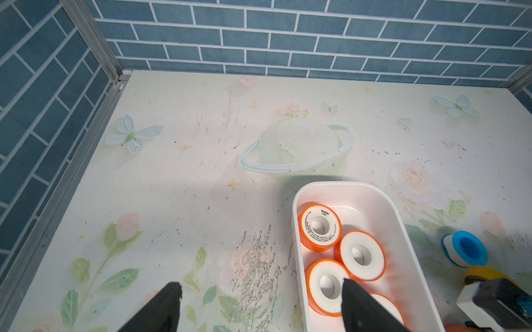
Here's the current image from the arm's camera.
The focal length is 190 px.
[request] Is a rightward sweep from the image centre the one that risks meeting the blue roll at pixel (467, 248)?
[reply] Yes
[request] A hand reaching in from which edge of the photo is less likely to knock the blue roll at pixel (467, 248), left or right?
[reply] Left
